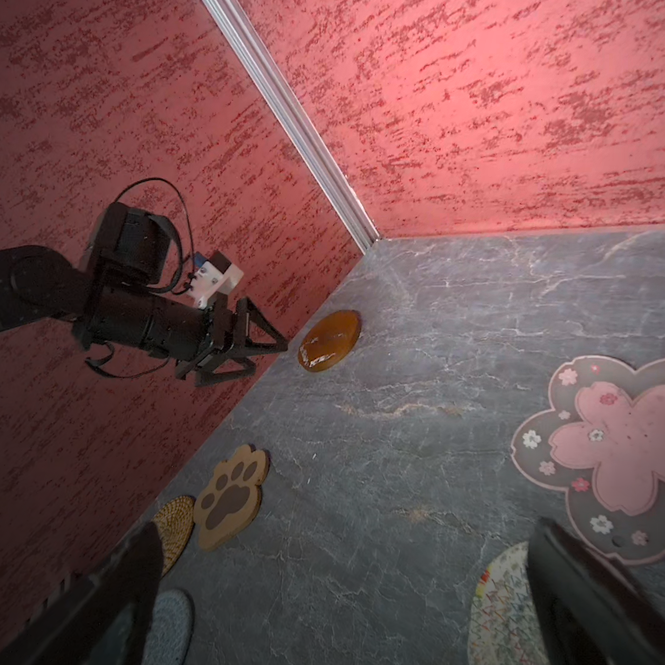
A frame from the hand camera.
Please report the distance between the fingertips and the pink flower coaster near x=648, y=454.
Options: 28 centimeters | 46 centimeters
28 centimeters
